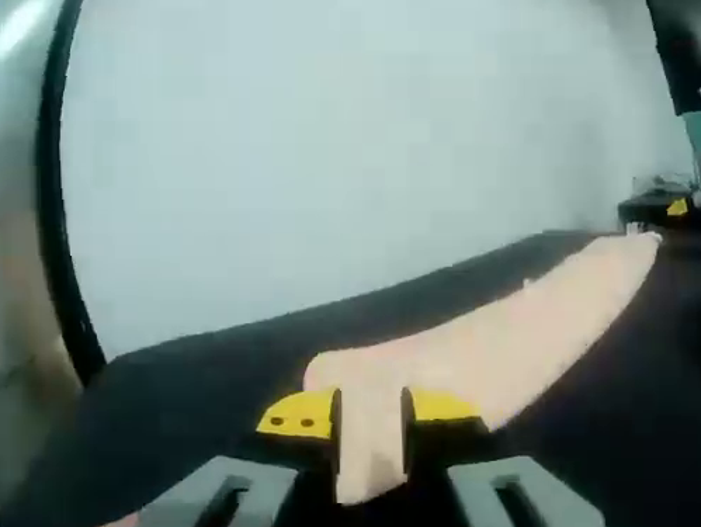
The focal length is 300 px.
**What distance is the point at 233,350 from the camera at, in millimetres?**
About 409 millimetres.

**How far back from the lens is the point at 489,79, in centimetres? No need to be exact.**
About 61 centimetres.

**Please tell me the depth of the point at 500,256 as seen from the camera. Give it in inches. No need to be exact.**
About 25 inches.

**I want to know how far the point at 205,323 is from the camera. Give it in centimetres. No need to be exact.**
About 52 centimetres.

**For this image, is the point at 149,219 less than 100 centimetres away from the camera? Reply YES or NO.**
YES.

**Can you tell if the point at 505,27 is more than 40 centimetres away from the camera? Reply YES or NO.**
YES.

